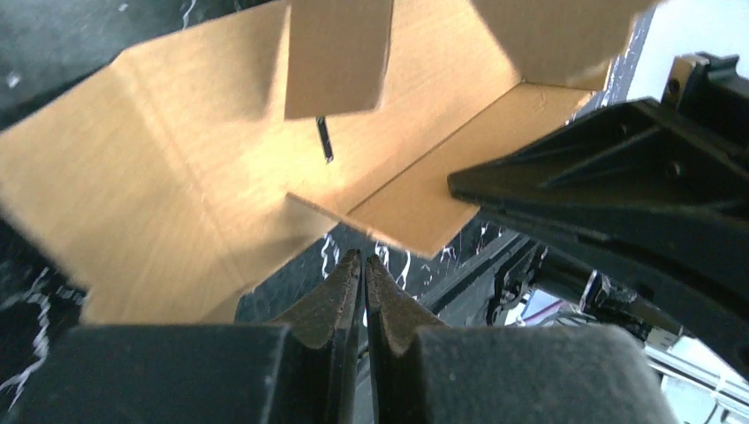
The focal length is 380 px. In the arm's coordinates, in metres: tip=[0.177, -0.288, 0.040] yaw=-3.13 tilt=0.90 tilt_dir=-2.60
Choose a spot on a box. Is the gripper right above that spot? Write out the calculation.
Box: at (172, 189)
Spot straight below the gripper: (315, 237)
Error right in the picture ≈ -0.053 m
Error up in the picture ≈ 0.040 m
Picture right, in the arm's axes = (cos(yaw), sin(yaw)) = (cos(-3.13), sin(-3.13)) = (-1.000, -0.012)
Picture up, in the arm's axes = (-sin(yaw), cos(yaw)) = (0.012, -1.000)
Move = error right × picture right + error up × picture up = -0.053 × (-1.000, -0.012) + 0.040 × (0.012, -1.000) = (0.053, -0.039) m
Goal = tip + move = (0.177, -0.288) + (0.053, -0.039) = (0.230, -0.327) m
Length of the move = √(0.053² + (-0.039)²) = 0.066 m
Lined up (within 0.02 m)? 0.066 ≥ 0.02, so no
